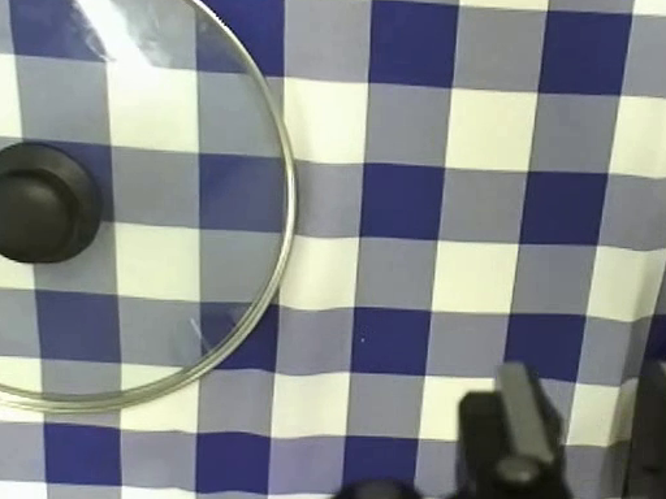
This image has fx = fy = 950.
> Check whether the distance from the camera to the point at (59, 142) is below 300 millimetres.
no
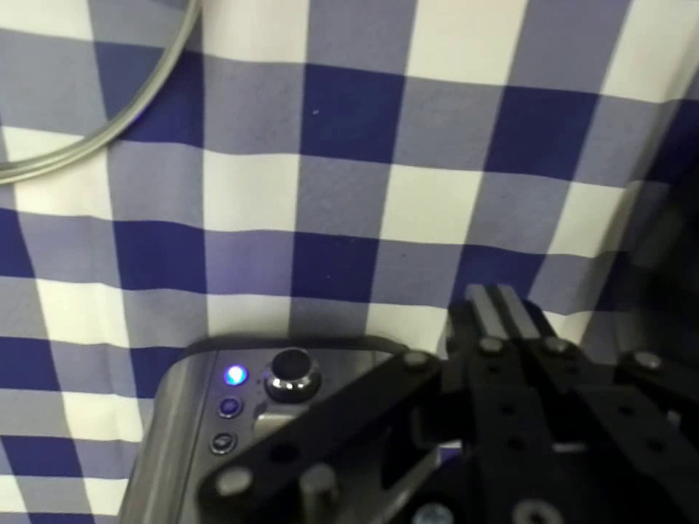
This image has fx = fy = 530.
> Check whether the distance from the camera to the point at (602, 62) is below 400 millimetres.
yes
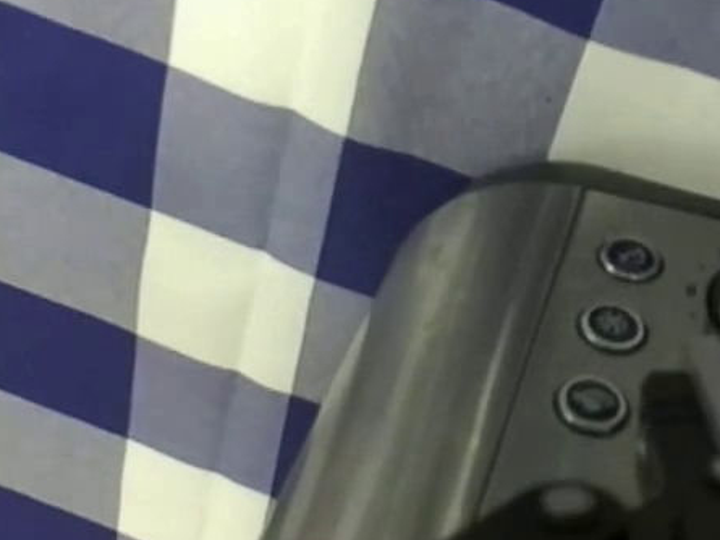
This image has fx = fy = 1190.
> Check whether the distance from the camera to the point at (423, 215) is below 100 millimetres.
no
